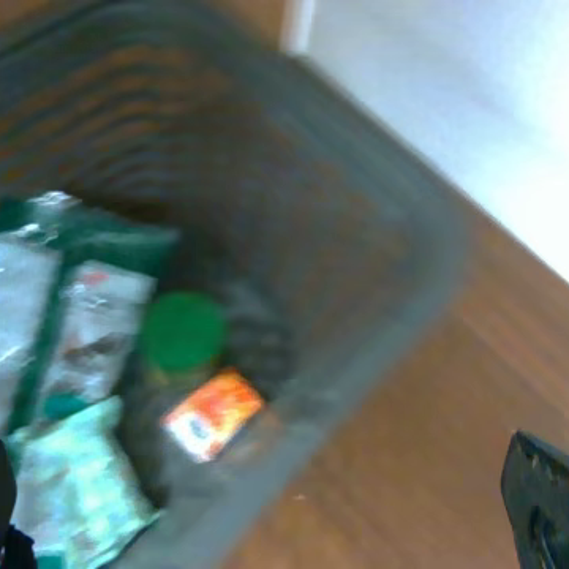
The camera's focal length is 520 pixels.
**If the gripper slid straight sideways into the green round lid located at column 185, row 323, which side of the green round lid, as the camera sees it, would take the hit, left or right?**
right

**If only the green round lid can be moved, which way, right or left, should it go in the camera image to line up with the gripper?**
right

